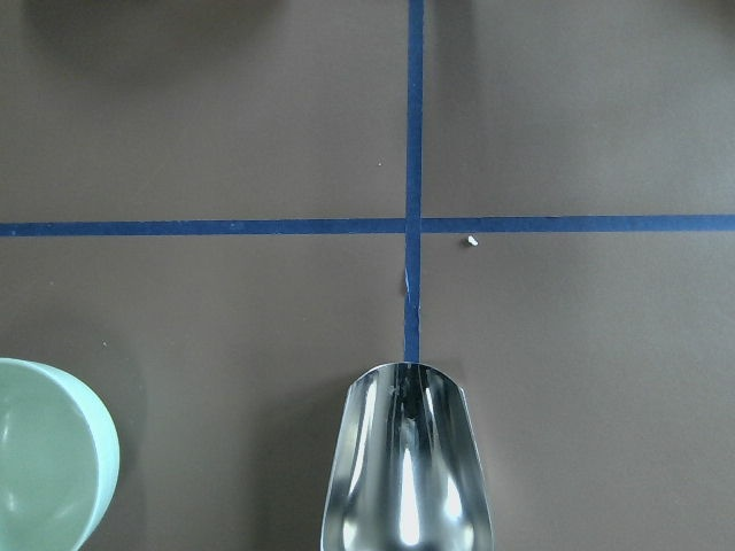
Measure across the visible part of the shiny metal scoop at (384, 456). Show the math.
True span ≈ 8.7 cm
Opposite edges: (334, 456), (478, 456)
Span in pixels = 478 - 334 = 144 px
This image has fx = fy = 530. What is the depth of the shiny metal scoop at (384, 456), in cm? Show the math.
Distance = focal length × true span / span in pixels = 530 × 8.7 / 144 = 32.0 cm
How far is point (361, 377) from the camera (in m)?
0.332
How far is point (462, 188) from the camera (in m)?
0.348
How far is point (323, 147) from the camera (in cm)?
35.9
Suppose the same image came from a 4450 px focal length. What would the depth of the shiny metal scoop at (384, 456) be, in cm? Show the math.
Distance = focal length × true span / span in pixels = 4450 × 8.7 / 144 = 268.9 cm
